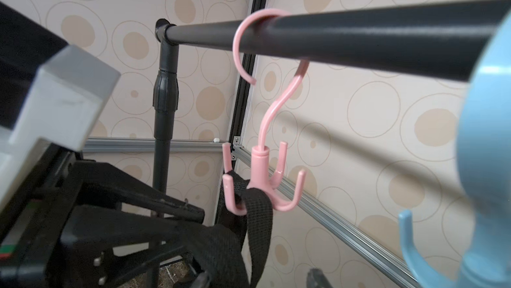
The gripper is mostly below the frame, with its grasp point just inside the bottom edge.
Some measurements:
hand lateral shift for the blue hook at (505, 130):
4.6 cm right
